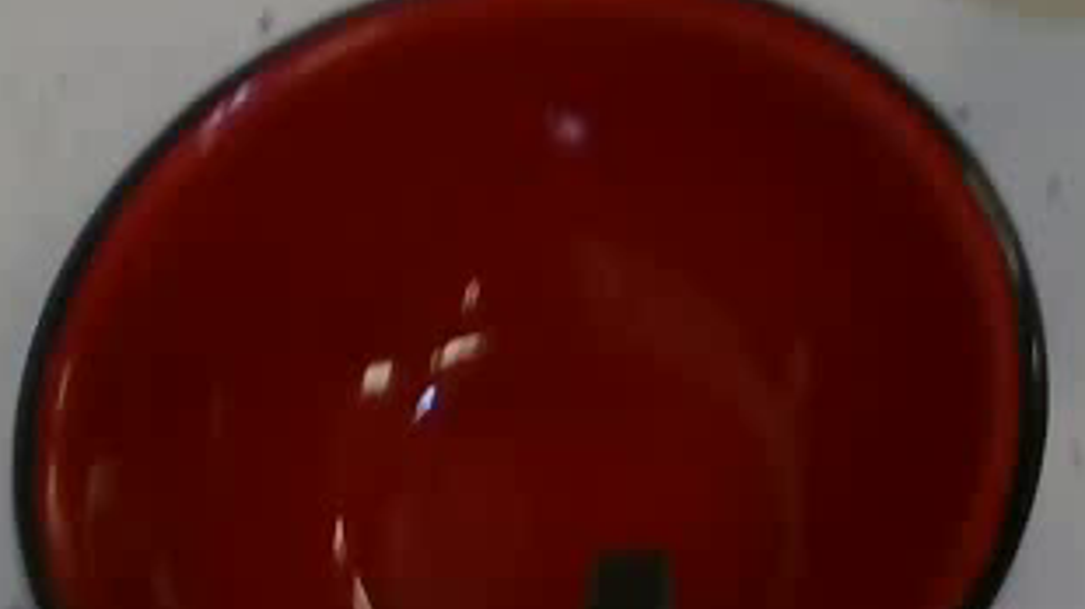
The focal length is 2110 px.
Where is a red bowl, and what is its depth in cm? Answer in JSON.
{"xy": [540, 267], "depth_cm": 38.4}
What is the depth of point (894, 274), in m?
0.348
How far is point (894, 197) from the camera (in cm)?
34.4
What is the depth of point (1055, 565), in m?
0.362
